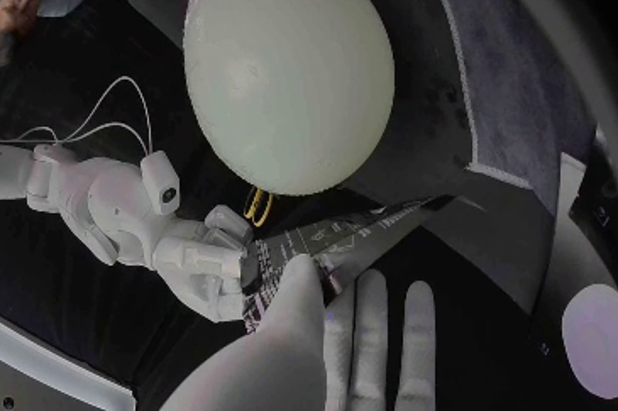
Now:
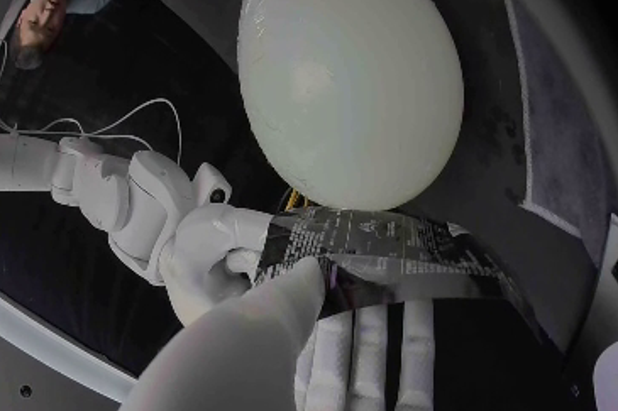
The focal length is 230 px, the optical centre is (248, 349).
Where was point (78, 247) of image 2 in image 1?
[56, 255]
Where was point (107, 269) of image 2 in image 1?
[85, 275]
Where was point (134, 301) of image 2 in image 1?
[113, 306]
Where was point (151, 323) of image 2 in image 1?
[130, 330]
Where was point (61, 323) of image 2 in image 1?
[42, 333]
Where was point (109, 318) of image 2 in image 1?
[89, 325]
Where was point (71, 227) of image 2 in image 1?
[49, 234]
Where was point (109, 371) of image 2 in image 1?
[91, 378]
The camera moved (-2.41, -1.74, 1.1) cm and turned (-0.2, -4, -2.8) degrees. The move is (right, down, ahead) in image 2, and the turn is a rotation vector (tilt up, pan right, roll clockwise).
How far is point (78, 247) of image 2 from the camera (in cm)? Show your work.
Match in image 1: (56, 255)
Lens distortion: too large to triangulate
Estimated depth: about 103.5 cm
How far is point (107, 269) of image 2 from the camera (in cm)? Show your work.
Match in image 1: (85, 275)
Lens distortion: too large to triangulate
Estimated depth: about 115.9 cm
